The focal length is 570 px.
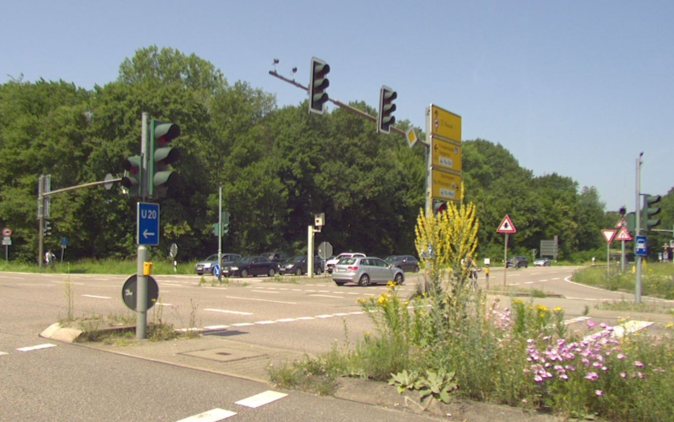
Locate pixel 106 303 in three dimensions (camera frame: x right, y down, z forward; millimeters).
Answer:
(-6338, 2465, 14923)

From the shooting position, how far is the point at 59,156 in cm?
4861

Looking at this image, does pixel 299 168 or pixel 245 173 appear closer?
pixel 245 173

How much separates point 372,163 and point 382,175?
8.45ft

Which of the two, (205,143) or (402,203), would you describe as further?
(402,203)

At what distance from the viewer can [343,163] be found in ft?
206

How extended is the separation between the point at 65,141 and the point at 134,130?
6.21 metres

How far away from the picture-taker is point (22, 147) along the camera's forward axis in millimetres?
46119

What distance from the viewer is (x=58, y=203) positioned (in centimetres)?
4474

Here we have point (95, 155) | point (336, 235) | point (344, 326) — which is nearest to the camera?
point (344, 326)

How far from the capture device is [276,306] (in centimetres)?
1542

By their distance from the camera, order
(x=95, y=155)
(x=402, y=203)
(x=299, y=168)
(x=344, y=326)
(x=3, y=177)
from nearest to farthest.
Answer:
(x=344, y=326) → (x=95, y=155) → (x=3, y=177) → (x=299, y=168) → (x=402, y=203)

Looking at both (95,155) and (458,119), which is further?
(95,155)

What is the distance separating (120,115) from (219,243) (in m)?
24.6

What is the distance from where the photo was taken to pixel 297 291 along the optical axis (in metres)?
23.3

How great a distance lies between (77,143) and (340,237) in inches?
1263

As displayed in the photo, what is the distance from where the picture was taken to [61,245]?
42086mm

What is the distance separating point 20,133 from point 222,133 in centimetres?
1759

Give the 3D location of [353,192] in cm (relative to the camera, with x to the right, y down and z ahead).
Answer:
(165, -189, 6058)

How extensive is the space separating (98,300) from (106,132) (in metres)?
34.1

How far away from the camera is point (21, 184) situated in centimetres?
5195

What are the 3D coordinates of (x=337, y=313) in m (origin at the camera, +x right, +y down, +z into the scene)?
(0.00, 2.45, 13.96)

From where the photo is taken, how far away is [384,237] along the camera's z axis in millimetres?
76741
